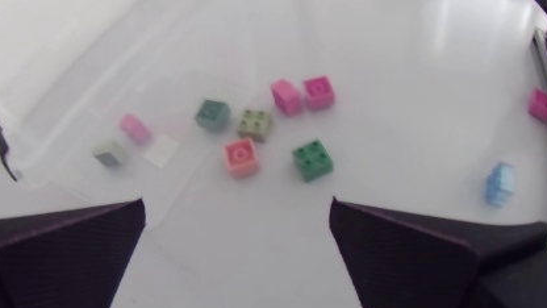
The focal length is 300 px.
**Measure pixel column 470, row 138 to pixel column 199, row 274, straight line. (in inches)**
They're about 12.9 in apart.

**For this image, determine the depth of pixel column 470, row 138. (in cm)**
It's roughly 29.3 cm from the lens.

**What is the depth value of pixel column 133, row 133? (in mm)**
Close to 224 mm.

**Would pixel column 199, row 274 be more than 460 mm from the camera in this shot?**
No

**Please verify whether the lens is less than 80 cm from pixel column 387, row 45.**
Yes

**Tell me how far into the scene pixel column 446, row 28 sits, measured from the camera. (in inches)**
Maybe 15.6 in.

